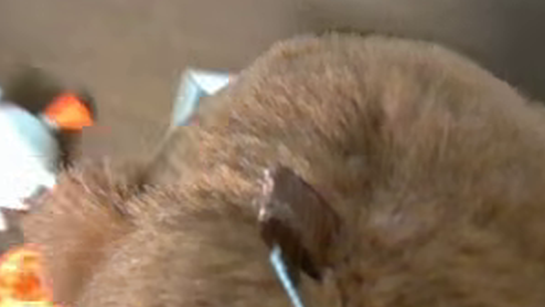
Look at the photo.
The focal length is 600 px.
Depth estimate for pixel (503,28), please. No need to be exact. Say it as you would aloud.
thirty-one centimetres
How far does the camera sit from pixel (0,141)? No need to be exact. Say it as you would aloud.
thirty-one centimetres
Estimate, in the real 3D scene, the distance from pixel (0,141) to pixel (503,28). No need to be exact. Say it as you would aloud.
twenty-seven centimetres
